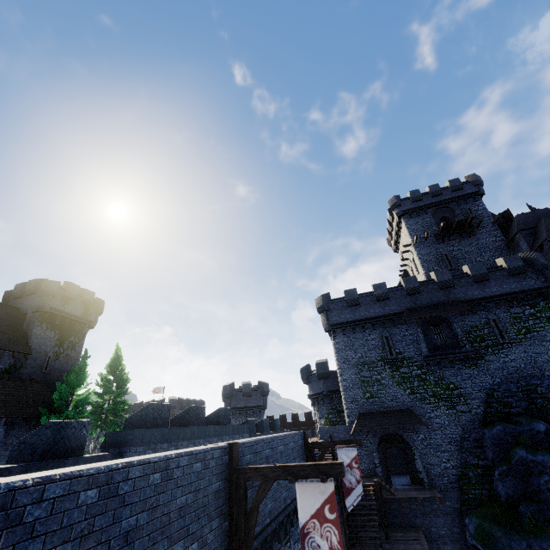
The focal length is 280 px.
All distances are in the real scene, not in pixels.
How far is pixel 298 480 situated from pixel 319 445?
9.42 meters

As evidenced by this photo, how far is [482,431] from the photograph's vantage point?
20.5m

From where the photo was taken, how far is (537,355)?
22844 mm

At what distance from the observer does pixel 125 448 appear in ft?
31.1

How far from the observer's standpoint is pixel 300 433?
16.1 metres

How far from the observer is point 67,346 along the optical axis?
1277 inches

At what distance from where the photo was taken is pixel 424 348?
25516 mm

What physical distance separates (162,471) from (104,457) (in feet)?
15.1

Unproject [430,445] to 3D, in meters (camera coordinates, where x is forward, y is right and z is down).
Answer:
(22.50, 12.76, 13.96)

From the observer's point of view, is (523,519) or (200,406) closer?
(200,406)

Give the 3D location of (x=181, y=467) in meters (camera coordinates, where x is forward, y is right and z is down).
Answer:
(6.31, -2.14, 4.41)

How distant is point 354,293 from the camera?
95.9ft

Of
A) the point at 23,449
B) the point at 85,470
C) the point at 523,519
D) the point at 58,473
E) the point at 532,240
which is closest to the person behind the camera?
the point at 58,473

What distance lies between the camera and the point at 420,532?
19469mm

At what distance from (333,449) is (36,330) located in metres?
32.3

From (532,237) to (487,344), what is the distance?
14456mm

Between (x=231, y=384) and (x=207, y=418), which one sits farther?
(x=231, y=384)

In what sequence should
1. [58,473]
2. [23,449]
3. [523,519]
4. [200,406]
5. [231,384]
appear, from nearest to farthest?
[58,473] < [23,449] < [200,406] < [523,519] < [231,384]

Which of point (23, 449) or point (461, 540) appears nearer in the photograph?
point (23, 449)

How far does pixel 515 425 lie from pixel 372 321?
41.3 ft

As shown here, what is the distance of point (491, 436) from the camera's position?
1988 cm

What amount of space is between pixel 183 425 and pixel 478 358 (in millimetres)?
24604

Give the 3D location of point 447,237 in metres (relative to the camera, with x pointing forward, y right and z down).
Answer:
(35.12, 22.01, -4.77)
